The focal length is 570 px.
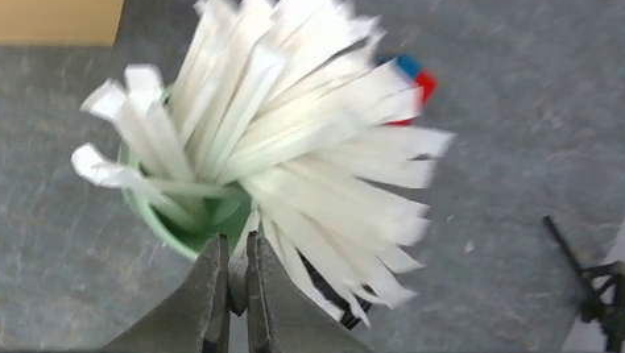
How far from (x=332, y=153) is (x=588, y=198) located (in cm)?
42.7

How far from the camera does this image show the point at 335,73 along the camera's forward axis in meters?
0.24

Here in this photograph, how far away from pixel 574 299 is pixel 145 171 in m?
0.48

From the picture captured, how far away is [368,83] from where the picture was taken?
237 mm

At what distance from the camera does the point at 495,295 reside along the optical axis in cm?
55.2

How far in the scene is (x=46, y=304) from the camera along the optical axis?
0.40 metres

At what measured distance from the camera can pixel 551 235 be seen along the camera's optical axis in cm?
53.8

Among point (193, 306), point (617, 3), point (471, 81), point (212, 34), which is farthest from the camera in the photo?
point (617, 3)

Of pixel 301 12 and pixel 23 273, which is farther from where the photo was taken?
pixel 23 273

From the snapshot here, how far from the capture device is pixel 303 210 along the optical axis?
263 millimetres

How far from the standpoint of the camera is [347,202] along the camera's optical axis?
25.5 centimetres

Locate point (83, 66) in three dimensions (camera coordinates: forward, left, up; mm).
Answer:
(405, 170, 82)

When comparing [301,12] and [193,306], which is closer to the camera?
[193,306]

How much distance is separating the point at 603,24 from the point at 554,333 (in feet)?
1.00

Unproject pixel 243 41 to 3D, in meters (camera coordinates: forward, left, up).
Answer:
(0.235, 0.029, 0.056)

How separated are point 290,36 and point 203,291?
0.16 meters

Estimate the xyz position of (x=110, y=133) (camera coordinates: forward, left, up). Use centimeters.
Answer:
(41.4, 15.2, 3.2)

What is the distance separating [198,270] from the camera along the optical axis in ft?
0.38

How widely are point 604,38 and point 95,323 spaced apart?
0.54 metres

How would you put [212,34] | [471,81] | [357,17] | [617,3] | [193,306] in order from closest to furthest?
[193,306] < [212,34] < [357,17] < [471,81] < [617,3]

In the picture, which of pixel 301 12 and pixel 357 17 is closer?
pixel 301 12

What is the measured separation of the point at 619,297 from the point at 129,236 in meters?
0.44

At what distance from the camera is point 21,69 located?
0.39m
